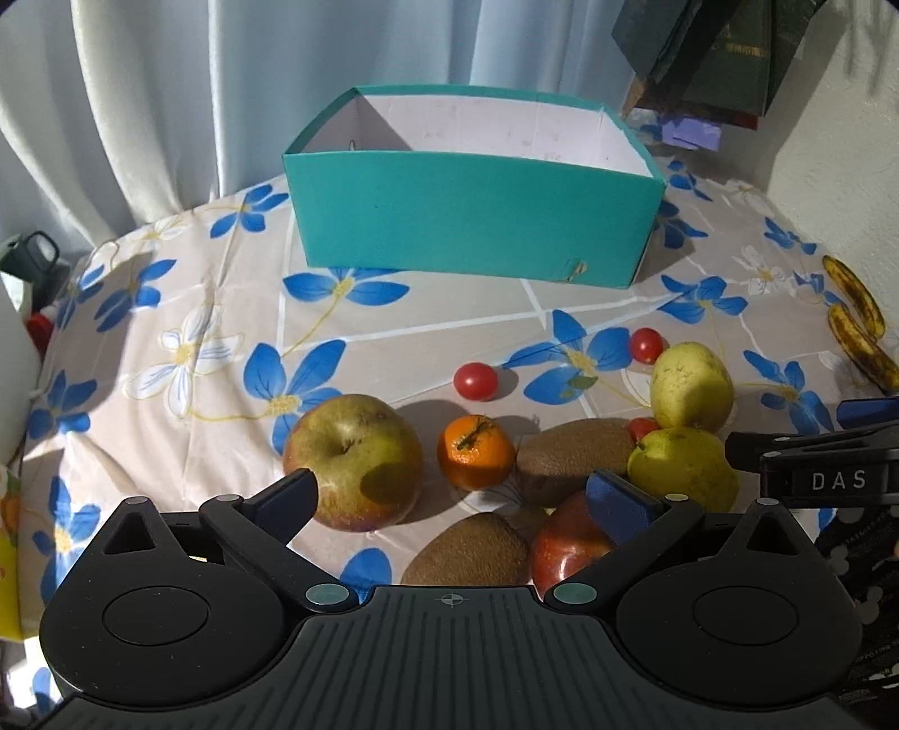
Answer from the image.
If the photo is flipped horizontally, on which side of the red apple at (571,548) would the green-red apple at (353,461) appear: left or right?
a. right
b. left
a
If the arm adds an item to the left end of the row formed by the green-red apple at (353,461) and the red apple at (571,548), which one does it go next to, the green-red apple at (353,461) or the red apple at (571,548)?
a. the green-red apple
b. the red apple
a
